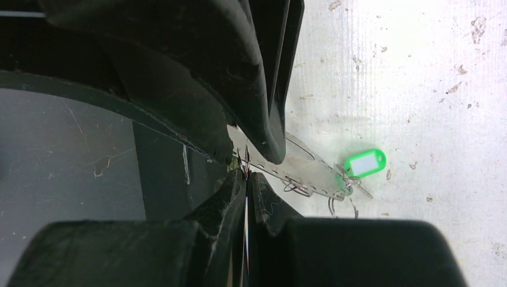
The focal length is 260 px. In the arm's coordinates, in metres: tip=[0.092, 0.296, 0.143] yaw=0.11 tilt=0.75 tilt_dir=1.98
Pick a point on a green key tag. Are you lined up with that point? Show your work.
Green key tag: pixel (366, 162)
Going straight down, the gripper lands at: (282, 140)
Error right in the picture ≈ 0.086 m
Error up in the picture ≈ -0.021 m
Picture right, in the arm's axes = (cos(yaw), sin(yaw)) = (cos(0.11), sin(0.11)) = (0.994, 0.110)
Picture up, in the arm's axes = (-sin(yaw), cos(yaw)) = (-0.110, 0.994)
Move = error right × picture right + error up × picture up = 0.086 × (0.994, 0.110) + (-0.021) × (-0.110, 0.994) = (0.088, -0.011) m
New position = tip + move = (0.092, 0.296) + (0.088, -0.011) = (0.180, 0.285) m
Length of the move = √(0.088² + (-0.011)²) = 0.089 m
Lined up (within 0.02 m)? 0.089 ≥ 0.02, so no
